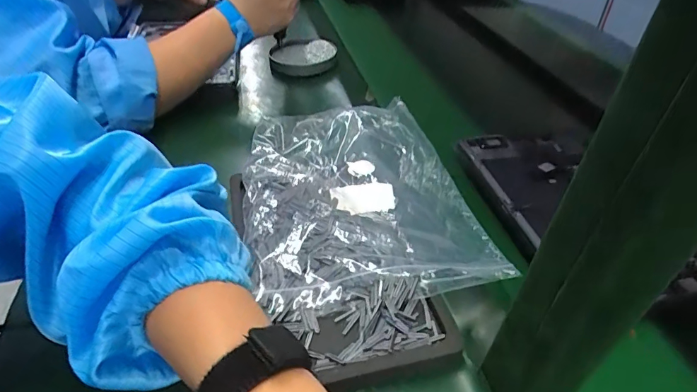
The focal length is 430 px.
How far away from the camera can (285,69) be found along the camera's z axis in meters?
0.674

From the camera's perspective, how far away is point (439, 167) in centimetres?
47.0

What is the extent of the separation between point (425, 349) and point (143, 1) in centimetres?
85.4

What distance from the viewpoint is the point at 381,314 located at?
1.096 feet

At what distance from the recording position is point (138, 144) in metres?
0.270

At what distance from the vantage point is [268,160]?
0.470 metres

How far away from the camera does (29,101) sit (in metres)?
0.235

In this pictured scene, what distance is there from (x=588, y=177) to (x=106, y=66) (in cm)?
49.2

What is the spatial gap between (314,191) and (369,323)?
0.533 ft

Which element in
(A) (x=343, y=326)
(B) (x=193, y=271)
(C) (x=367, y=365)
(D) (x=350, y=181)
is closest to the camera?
(B) (x=193, y=271)

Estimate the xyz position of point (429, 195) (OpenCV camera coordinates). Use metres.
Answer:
(0.085, 0.000, 0.453)

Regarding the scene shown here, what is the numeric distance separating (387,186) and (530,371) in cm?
23.5

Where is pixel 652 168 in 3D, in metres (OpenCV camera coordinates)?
(0.114, -0.010, 0.161)

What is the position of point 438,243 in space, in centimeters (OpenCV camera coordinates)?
(8.1, 4.3, 38.9)

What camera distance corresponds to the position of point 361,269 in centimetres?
35.0

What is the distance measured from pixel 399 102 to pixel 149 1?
59.6 centimetres

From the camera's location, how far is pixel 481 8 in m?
1.080

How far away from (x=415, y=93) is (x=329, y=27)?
0.233 m

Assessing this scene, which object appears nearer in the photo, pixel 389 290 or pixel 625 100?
pixel 625 100

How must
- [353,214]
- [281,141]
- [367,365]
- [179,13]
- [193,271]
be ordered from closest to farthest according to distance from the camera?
[193,271] → [367,365] → [353,214] → [281,141] → [179,13]

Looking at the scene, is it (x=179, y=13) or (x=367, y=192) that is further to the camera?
(x=179, y=13)

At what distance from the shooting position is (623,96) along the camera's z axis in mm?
166

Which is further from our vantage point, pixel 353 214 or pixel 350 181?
pixel 350 181
